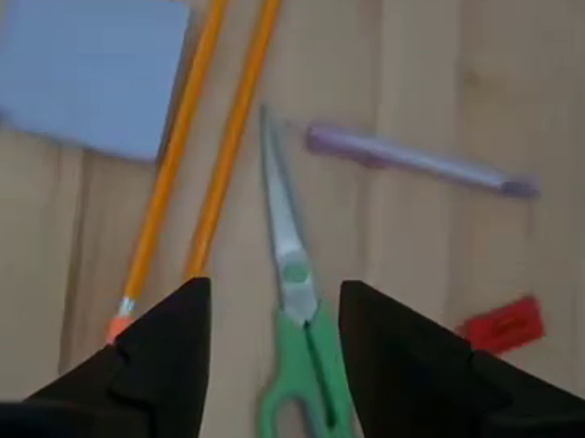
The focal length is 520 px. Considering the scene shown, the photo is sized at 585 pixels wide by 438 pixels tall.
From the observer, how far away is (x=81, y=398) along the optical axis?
2.28 inches

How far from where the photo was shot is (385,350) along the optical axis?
0.083m

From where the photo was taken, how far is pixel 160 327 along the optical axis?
0.079 m

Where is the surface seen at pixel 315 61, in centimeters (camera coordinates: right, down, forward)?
(1.1, -7.8, 26.3)

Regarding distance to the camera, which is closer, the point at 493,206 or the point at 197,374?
the point at 197,374

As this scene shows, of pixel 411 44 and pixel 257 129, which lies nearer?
pixel 257 129

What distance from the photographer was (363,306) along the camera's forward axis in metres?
0.093

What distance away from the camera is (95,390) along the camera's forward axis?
0.197 ft

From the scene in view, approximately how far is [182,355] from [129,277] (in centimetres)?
15.9

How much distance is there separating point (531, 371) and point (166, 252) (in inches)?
8.08

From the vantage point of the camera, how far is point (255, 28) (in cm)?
25.3

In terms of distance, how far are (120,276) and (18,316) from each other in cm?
4.5

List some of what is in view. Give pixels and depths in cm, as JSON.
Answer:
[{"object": "scissors", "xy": [305, 359], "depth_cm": 24.3}]

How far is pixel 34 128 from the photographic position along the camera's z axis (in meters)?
0.208

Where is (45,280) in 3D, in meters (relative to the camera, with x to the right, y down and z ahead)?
(-0.105, 0.027, 0.212)

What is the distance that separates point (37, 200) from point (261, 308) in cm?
11.1

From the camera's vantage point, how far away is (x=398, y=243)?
27.2 cm

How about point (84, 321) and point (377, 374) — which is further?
point (84, 321)
